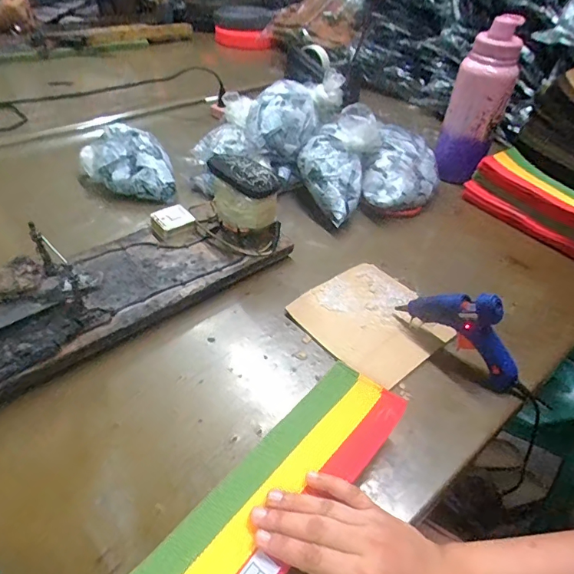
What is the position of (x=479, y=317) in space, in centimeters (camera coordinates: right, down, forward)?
(19.7, 3.1, 44.9)

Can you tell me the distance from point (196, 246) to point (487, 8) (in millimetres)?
749

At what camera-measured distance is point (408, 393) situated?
46.5 cm

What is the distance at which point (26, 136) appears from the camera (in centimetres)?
89.0

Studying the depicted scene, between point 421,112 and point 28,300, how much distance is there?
3.272 feet

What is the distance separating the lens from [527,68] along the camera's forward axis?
850mm

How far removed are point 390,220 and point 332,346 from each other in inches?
12.14

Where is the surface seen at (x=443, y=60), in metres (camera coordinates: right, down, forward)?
(0.354, -0.514, 0.992)

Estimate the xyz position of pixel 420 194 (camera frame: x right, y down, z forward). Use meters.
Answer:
(0.215, -0.150, 0.708)

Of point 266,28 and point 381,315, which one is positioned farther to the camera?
point 266,28

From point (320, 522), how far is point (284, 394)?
147 mm

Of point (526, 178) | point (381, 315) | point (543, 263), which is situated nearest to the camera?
point (381, 315)

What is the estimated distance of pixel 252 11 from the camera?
1.470 m

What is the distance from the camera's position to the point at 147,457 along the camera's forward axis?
395 mm

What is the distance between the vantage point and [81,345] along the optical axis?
0.449 metres

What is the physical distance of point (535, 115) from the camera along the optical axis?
0.739 m

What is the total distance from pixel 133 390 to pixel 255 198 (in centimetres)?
26.2

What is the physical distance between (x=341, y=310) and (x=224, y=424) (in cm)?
20.4

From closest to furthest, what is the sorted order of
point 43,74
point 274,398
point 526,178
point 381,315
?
point 274,398 < point 381,315 < point 526,178 < point 43,74

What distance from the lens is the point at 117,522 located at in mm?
355

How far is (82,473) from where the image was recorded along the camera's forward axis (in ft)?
1.242

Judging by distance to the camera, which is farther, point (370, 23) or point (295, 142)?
point (370, 23)

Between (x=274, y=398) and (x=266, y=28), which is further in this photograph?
(x=266, y=28)
